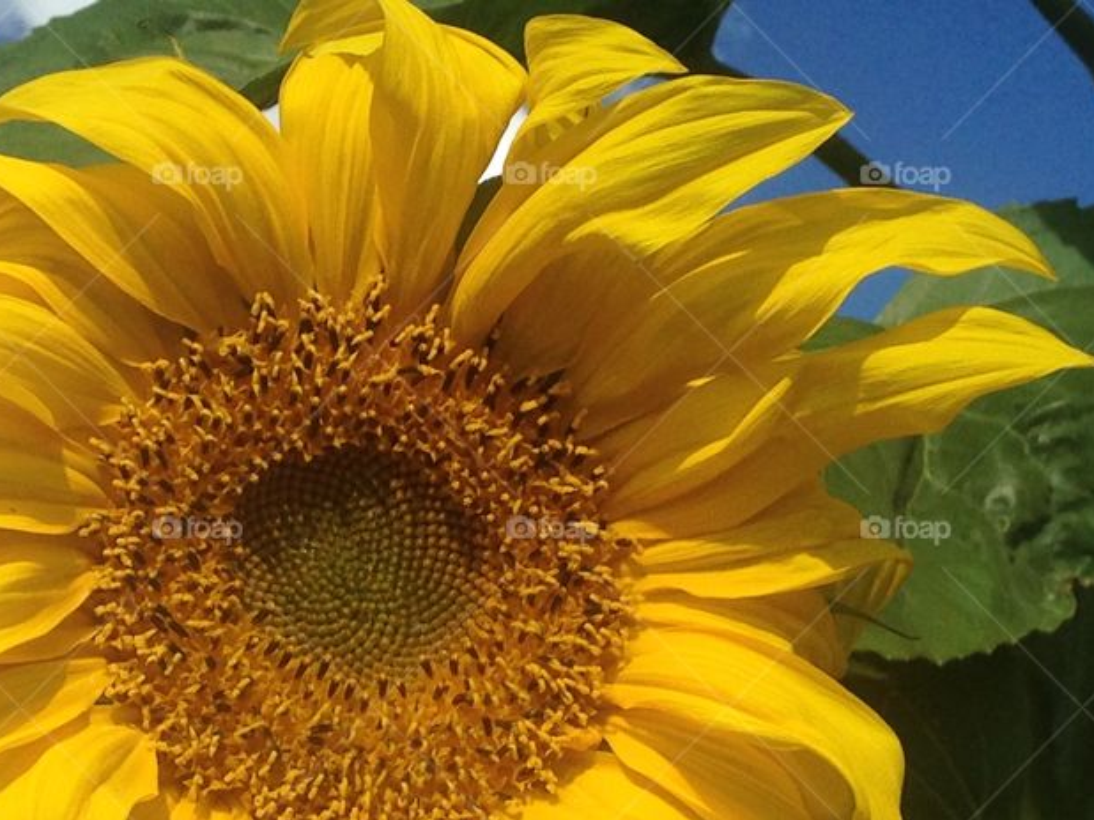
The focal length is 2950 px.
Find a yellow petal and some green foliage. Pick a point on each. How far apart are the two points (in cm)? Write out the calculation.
Yellow petal: pixel (779, 284), depth ≈ 55.1 cm
Green foliage: pixel (1063, 427), depth ≈ 60.5 cm
Offset in the image plane ≈ 6.7 cm
Depth offset = 60.5 − 55.1 = 5.4 cm
Total distance = √(offset in the image plane² + depth offset²) = √(6.7² + 5.4²) = 8.6 cm
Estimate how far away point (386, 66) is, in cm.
53.5
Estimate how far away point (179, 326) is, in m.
0.59
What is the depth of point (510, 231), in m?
0.56
